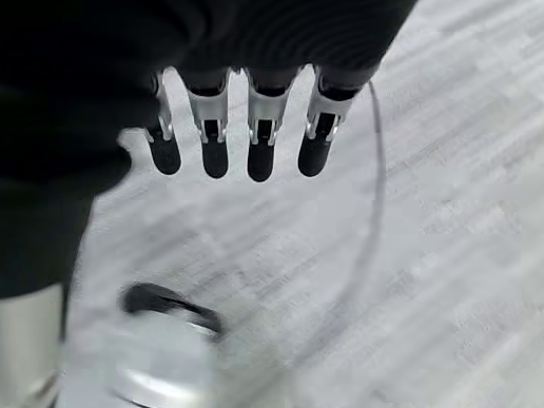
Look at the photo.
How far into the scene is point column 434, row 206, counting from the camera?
approximately 85.0 centimeters
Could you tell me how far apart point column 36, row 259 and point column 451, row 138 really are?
approximately 102.0 centimeters
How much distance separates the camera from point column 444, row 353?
approximately 70.0 centimeters
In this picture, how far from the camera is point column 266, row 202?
approximately 76.9 centimeters
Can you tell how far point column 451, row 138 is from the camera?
approximately 95.8 centimeters
